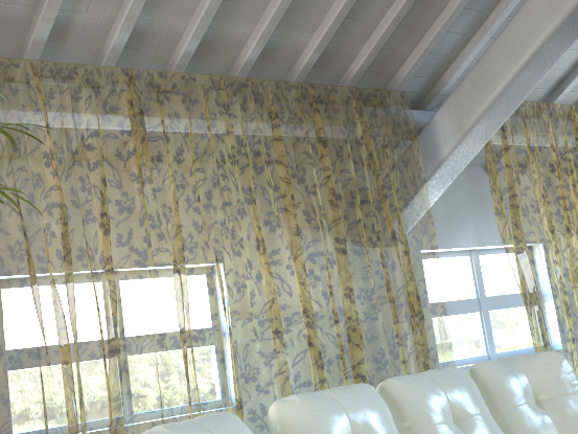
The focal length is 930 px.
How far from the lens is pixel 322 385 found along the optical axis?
13.2 metres

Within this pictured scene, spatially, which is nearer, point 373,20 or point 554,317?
point 373,20

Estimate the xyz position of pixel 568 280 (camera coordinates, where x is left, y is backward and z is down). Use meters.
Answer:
(-3.93, -12.99, 0.90)

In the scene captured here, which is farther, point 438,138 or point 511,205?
point 511,205

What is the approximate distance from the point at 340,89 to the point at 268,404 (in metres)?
3.73

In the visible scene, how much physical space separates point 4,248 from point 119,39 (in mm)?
5452

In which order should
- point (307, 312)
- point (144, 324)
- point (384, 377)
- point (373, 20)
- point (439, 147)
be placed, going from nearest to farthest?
point (373, 20)
point (439, 147)
point (144, 324)
point (384, 377)
point (307, 312)

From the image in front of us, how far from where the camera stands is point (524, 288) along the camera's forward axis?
17.1 metres

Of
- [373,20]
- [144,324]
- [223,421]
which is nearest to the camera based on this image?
[223,421]

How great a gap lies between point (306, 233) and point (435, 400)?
7.48 m

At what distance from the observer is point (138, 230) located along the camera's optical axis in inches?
399

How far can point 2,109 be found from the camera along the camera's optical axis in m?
9.43

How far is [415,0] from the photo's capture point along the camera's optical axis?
5.69 metres

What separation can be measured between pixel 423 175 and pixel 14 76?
4.82 m

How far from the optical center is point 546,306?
1242 cm

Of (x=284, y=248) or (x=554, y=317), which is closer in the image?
(x=284, y=248)

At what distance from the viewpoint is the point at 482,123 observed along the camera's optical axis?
6.07 m

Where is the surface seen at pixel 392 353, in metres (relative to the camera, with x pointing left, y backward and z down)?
(-1.21, -10.85, 1.60)

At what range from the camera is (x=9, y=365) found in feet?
30.7

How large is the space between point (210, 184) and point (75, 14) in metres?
5.89

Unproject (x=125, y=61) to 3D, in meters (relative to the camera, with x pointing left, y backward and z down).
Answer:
(0.90, -5.15, -0.87)

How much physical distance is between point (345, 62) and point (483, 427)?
3163 mm

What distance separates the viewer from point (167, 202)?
9.88 metres
